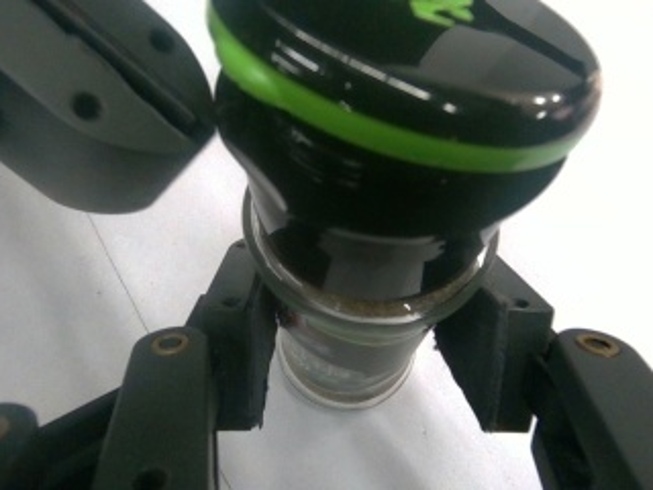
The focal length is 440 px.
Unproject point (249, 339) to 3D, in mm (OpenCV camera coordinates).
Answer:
(-12, 15, 72)

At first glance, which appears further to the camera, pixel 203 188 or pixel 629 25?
pixel 629 25

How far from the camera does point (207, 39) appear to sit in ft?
0.701

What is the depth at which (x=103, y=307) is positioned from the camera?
0.145 m

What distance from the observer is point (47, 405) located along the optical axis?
12.9 cm

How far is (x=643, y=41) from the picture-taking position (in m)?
0.217

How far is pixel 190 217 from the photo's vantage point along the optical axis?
16.3 centimetres

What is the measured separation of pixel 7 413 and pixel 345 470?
0.305ft

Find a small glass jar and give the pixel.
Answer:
[347, 346]

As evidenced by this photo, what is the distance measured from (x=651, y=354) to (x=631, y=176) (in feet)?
0.237

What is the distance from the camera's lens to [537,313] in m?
0.072

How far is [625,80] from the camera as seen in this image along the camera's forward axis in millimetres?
203

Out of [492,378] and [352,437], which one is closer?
[492,378]

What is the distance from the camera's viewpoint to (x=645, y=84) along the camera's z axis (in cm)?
20.2

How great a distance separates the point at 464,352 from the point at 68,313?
0.126 meters

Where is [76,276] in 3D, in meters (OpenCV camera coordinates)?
(-0.087, 0.011, 0.150)

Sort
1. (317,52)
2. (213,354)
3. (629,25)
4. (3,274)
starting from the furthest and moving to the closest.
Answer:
1. (629,25)
2. (3,274)
3. (213,354)
4. (317,52)

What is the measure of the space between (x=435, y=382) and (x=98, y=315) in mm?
110
